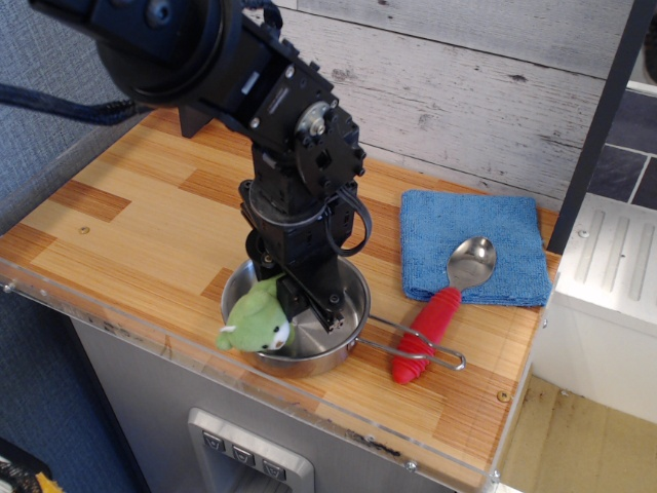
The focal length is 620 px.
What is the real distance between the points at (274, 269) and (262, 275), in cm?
0.9
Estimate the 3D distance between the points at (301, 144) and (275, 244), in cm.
9.9
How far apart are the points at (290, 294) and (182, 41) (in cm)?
19.6
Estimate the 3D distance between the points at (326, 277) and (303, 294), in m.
0.022
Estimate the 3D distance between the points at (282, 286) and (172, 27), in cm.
20.1
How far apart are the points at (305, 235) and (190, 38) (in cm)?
16.6
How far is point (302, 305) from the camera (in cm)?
36.5
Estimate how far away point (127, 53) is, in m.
0.175
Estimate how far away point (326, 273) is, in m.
0.341
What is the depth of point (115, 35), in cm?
15.8
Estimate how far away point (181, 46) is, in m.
0.175
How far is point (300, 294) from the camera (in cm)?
35.1
